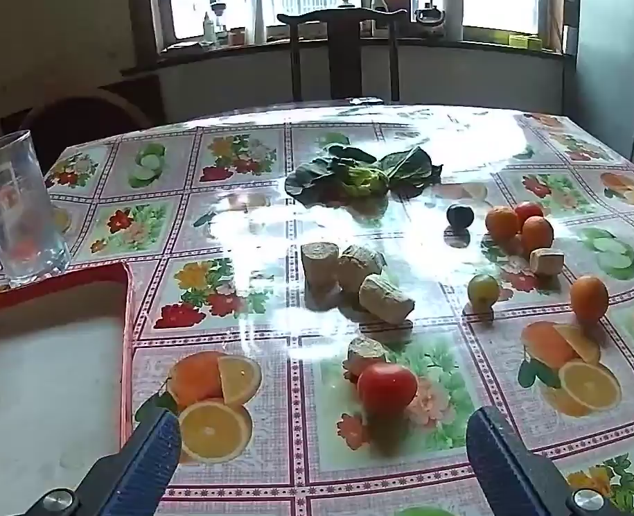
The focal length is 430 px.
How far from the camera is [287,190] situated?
48.7 centimetres

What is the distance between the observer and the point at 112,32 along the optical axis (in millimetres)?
1424

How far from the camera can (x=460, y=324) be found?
301mm

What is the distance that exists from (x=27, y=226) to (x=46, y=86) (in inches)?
62.60

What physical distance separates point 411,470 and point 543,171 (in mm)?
443

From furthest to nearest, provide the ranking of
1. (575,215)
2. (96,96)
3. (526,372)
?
(96,96), (575,215), (526,372)

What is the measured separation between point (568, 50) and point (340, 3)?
3.333 ft

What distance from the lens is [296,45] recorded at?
144.1 cm

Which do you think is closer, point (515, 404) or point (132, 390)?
point (515, 404)

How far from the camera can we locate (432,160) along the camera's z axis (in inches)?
20.63

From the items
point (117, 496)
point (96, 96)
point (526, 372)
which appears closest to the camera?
point (117, 496)

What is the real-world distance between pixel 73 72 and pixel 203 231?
157.3 centimetres

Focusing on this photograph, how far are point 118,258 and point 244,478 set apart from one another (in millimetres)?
288

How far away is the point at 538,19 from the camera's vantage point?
1.542 m

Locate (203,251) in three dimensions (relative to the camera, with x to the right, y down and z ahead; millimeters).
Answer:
(-110, -7, 404)

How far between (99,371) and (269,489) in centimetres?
15.7

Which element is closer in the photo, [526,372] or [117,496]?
[117,496]

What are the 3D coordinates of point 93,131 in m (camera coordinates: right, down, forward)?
(-0.940, -0.552, 1.578)

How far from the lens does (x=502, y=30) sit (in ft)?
5.217

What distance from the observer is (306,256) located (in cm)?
33.6

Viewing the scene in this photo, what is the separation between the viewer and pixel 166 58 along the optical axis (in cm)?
151.1

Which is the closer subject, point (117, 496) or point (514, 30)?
point (117, 496)

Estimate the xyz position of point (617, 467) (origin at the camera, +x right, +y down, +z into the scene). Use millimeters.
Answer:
(179, 119, 184)
